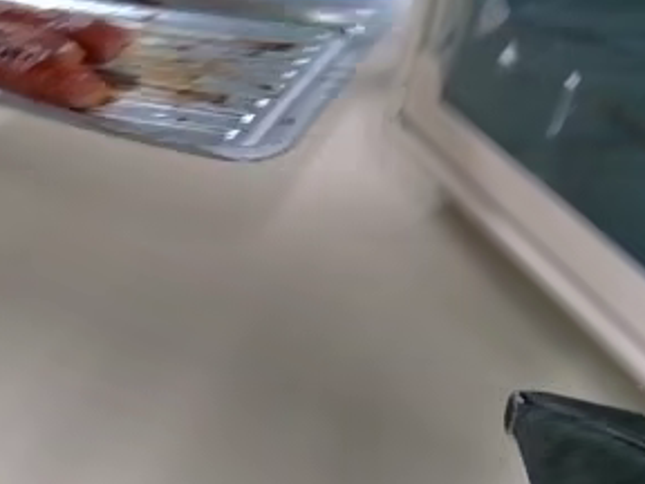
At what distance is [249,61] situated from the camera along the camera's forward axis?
1.077 feet

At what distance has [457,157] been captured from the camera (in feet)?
1.218

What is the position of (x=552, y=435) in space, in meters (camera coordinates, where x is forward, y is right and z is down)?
(0.097, 0.024, 0.021)

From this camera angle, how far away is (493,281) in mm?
370

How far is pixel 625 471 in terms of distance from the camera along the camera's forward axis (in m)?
0.083

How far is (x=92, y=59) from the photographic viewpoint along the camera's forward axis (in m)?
0.314

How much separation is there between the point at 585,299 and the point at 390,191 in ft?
0.428

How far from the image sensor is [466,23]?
36.6 centimetres

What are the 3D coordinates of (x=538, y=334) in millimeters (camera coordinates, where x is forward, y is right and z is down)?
(342, 78, 35)

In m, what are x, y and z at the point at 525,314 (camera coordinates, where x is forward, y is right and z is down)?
(0.351, 0.075, 0.028)

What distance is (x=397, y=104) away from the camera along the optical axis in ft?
1.290

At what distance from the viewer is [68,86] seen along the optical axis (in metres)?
0.286

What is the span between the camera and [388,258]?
0.376m
